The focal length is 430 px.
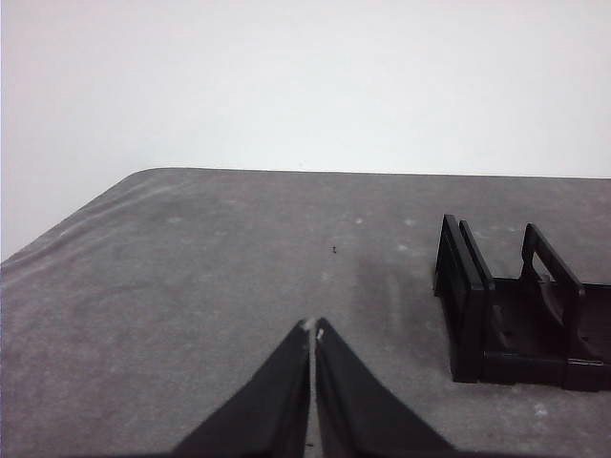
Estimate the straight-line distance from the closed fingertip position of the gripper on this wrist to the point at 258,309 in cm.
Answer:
26.8

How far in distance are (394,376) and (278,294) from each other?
0.452 feet

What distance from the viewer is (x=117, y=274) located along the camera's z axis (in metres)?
0.437

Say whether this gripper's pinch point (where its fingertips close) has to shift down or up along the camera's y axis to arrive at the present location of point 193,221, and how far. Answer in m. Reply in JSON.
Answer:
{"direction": "up", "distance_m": 0.039}

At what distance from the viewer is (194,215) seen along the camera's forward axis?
57.2 cm

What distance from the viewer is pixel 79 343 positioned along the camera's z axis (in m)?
0.343

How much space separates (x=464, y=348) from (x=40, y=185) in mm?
784

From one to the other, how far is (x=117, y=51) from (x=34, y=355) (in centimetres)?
53.0

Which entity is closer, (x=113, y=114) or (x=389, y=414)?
(x=389, y=414)

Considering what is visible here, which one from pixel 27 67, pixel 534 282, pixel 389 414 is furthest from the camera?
pixel 27 67

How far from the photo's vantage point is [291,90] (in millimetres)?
696

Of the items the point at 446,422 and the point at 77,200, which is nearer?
the point at 446,422

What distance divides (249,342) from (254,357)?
0.019 metres

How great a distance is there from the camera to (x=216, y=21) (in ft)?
2.169

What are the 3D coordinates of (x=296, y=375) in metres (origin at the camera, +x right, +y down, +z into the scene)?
(-0.003, 0.031, 0.091)

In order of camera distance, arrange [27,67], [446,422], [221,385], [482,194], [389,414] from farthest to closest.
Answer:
[27,67] → [482,194] → [221,385] → [446,422] → [389,414]

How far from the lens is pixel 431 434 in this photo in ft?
0.234

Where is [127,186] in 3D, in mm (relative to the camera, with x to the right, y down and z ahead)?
(-287, -67, 675)

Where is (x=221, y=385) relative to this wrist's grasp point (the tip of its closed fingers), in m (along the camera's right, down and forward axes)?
(-0.065, 0.079, 0.181)

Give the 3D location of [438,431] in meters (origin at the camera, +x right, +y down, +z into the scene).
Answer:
(0.078, 0.126, 0.270)

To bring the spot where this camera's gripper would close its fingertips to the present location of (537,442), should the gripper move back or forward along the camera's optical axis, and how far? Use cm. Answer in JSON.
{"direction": "forward", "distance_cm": 14.0}

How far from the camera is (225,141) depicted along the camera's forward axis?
0.741 m

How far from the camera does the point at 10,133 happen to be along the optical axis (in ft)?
2.454

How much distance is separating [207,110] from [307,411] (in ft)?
2.215

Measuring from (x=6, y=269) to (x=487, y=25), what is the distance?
68.8cm

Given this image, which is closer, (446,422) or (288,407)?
(288,407)

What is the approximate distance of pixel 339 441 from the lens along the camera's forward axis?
0.084 m
